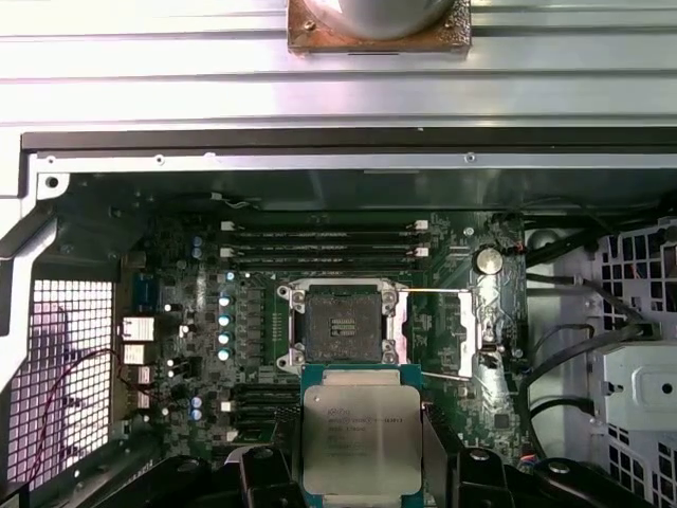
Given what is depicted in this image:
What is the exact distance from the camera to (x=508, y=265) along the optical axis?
0.33m

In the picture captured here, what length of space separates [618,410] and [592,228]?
0.15 meters

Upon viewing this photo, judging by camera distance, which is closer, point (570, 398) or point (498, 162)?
point (498, 162)

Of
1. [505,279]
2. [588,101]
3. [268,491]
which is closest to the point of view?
[268,491]

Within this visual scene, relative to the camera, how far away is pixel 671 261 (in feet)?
0.85

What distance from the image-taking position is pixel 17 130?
0.36 m

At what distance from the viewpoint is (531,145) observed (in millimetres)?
183

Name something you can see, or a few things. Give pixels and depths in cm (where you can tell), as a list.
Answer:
- cpu cover (465, 331)
- thin silver locking lever (434, 291): 32.7 cm

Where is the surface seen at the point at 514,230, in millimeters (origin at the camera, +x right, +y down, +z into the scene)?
(140, -22, 329)

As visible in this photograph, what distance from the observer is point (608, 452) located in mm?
323

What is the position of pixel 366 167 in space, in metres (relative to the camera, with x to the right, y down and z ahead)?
(0.013, -0.040, 0.184)

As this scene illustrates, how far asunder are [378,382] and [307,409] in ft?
0.09

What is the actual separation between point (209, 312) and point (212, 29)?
0.802ft

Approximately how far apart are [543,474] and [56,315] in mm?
253

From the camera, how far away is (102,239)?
0.25 m

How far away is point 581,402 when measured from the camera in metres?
0.33

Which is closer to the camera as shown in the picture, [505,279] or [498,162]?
[498,162]

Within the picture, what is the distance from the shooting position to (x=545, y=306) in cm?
33.9
